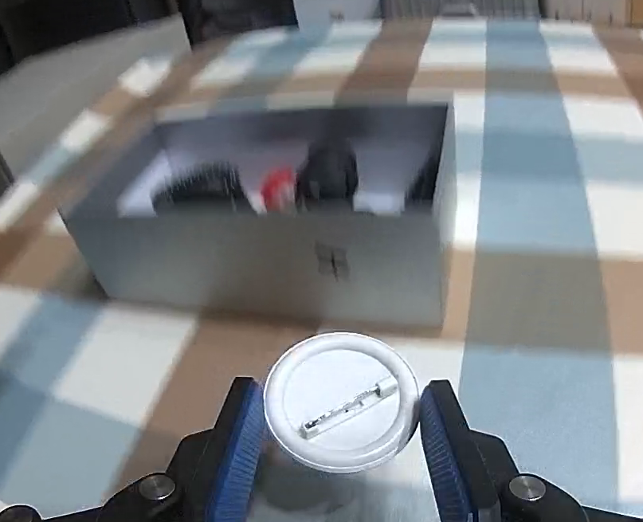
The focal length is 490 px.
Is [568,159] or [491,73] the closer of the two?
[568,159]

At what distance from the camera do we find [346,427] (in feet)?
0.386

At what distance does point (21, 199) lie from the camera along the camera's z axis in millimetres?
399

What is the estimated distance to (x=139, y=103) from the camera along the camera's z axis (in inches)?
20.25

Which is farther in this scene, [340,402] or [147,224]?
[147,224]

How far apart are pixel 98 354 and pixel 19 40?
8.317ft

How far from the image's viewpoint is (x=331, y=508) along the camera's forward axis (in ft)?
0.514

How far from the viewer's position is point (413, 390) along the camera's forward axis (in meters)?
0.125

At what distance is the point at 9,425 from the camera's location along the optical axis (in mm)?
208

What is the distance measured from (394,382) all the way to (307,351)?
2.5 centimetres

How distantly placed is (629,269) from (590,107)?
0.593 feet

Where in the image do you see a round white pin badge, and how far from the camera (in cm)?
(340, 401), 12.3 cm

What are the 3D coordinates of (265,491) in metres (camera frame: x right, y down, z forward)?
(-0.021, 0.084, 0.166)

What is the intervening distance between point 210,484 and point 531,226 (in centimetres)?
21.7

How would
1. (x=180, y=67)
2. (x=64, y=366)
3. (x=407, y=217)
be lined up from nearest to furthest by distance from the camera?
(x=407, y=217) → (x=64, y=366) → (x=180, y=67)

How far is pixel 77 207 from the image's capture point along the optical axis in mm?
229

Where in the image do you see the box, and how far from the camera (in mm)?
(265, 263), 202 mm

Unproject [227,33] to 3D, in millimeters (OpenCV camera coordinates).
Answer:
(-390, -921, 1826)

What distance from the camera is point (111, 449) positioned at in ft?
0.624
